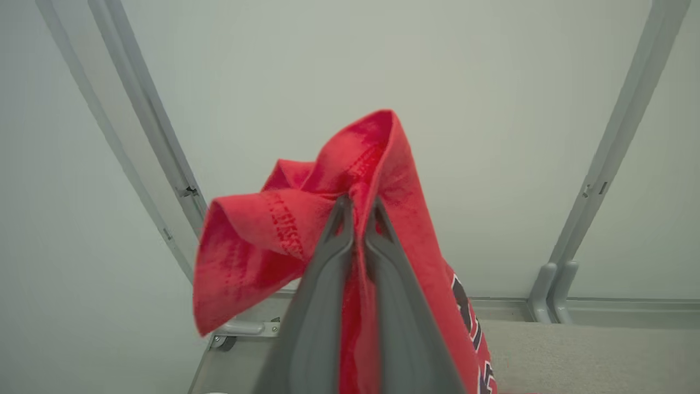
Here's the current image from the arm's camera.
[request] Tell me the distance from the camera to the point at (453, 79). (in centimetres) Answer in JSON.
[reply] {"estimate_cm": 40.8}
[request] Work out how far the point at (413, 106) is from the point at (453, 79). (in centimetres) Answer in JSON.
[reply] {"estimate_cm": 7.0}
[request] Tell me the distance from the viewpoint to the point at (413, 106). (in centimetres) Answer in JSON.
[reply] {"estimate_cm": 43.5}
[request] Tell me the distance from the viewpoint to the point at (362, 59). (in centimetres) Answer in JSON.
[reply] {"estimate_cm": 40.6}
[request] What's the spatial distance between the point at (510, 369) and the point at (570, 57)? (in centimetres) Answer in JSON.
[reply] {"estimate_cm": 46.7}
